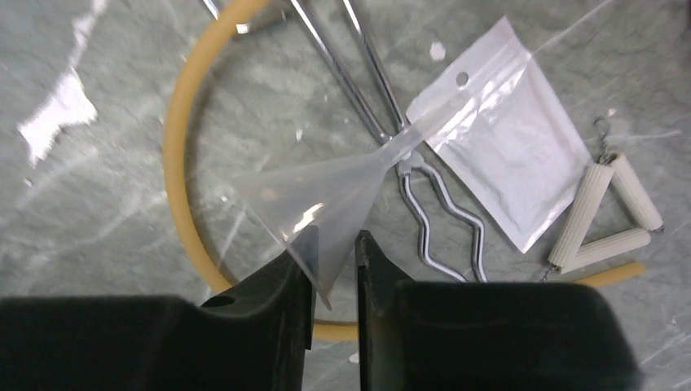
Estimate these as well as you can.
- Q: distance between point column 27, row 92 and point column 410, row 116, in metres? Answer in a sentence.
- Point column 27, row 92 and point column 410, row 116 are 0.147 metres apart.
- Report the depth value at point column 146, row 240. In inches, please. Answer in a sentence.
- The estimated depth of point column 146, row 240 from the camera is 6.0 inches.
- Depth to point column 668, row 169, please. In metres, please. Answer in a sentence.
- Looking through the camera, point column 668, row 169 is about 0.191 metres away.
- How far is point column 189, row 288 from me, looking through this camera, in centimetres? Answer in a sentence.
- Point column 189, row 288 lies at roughly 16.3 centimetres from the camera.
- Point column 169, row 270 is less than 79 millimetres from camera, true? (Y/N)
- N
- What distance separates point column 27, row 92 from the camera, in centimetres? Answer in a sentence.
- Point column 27, row 92 is at a depth of 12.8 centimetres.
